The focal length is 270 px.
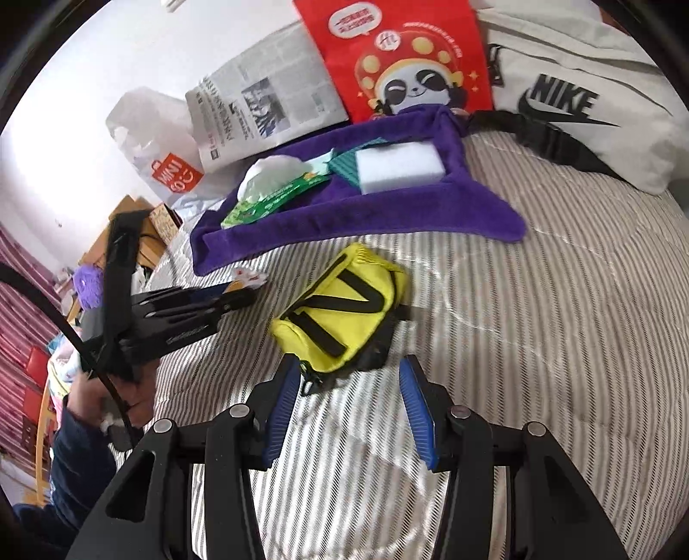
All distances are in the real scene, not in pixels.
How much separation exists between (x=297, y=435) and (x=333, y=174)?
0.309m

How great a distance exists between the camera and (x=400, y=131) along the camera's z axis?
1.075 feet

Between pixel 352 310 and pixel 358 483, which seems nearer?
pixel 358 483

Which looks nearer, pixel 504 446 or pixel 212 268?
pixel 504 446

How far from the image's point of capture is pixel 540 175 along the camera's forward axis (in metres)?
0.212

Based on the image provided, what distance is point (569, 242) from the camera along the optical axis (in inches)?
6.45

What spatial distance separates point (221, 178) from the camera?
443mm

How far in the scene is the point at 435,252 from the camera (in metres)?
0.208

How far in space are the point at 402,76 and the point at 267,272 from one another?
0.324 meters

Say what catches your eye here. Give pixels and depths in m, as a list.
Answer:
- yellow pouch [345,310]: 0.195 m

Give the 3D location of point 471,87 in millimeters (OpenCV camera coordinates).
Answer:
(172, -289, 259)

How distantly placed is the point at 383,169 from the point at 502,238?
0.406ft

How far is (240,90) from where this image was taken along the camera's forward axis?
0.324m

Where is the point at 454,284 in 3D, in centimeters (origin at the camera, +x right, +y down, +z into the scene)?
(7.8, -0.6, 18.7)

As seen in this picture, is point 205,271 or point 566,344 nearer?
point 566,344

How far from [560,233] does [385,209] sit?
0.525 feet

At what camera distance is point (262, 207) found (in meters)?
0.306

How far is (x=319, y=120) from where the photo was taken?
36.1 cm
